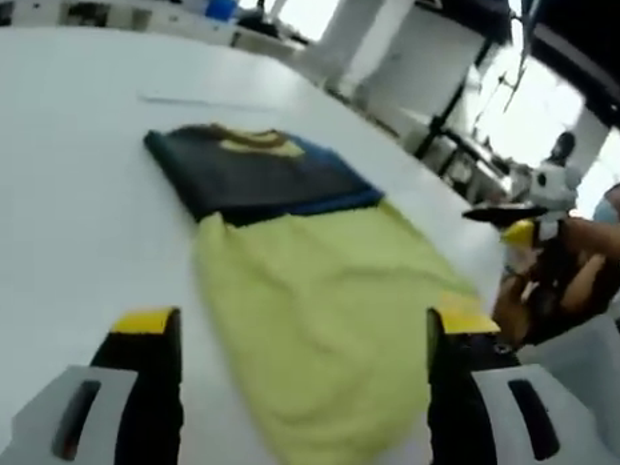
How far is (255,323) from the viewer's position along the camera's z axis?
0.631 feet

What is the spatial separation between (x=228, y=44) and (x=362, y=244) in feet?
8.165

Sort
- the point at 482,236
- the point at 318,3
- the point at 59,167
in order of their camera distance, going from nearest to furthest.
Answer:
the point at 59,167
the point at 482,236
the point at 318,3

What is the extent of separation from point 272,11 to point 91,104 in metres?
6.242

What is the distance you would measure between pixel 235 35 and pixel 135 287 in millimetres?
2695

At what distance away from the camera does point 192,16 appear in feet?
5.282

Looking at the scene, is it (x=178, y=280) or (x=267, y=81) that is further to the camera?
(x=267, y=81)

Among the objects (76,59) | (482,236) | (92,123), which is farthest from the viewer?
(482,236)

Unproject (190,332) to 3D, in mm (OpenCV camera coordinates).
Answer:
(-78, 69, 168)

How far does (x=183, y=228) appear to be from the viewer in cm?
22.8

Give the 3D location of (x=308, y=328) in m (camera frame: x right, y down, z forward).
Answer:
(-0.001, 0.075, 0.213)

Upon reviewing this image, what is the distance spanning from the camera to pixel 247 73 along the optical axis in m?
0.703

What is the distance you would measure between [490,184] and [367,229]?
2.063 m

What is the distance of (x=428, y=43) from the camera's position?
3.652 m

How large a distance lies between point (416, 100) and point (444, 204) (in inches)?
167.47

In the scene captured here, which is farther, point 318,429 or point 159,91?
point 159,91

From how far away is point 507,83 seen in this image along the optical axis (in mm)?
1417

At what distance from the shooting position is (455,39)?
337.5 centimetres

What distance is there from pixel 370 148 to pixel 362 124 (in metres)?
0.216

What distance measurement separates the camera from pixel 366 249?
32.6 cm

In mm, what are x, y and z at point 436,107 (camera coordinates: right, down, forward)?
(2058, -1933, 3884)

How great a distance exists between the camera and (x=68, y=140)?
21.4cm

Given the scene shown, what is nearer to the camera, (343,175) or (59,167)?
(59,167)
